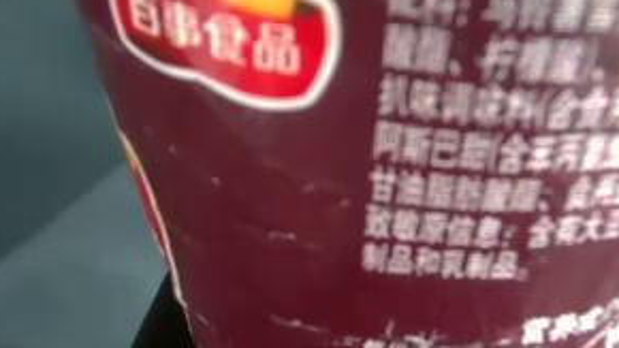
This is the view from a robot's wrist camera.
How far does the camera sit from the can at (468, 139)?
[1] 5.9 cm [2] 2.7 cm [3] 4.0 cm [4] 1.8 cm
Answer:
3
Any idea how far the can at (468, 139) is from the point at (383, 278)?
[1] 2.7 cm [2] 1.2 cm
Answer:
2
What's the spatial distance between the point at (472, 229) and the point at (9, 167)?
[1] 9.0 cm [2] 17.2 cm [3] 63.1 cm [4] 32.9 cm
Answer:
4
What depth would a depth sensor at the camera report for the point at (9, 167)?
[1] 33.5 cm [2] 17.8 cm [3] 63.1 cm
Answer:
1
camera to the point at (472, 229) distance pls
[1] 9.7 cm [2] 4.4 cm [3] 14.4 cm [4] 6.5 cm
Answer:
2
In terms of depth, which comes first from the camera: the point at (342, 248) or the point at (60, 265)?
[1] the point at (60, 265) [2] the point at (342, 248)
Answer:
2
